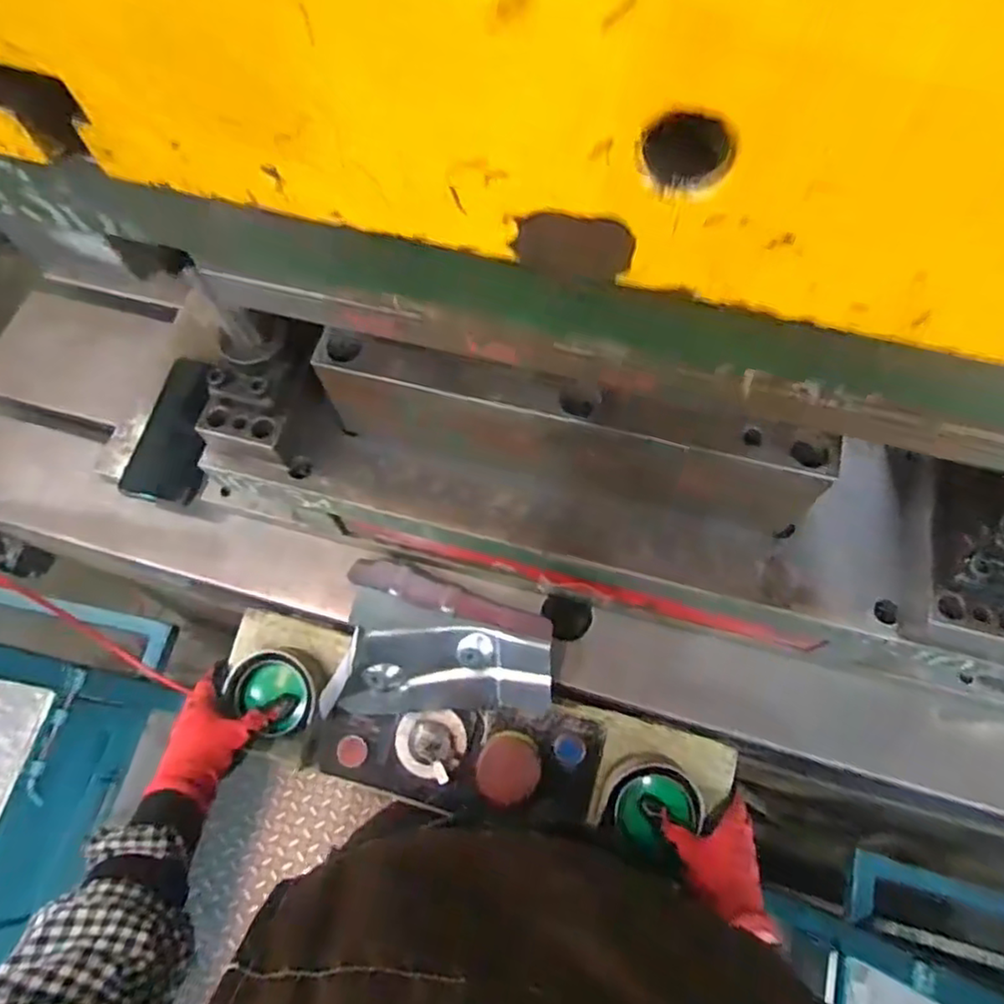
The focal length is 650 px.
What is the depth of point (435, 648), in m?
0.575
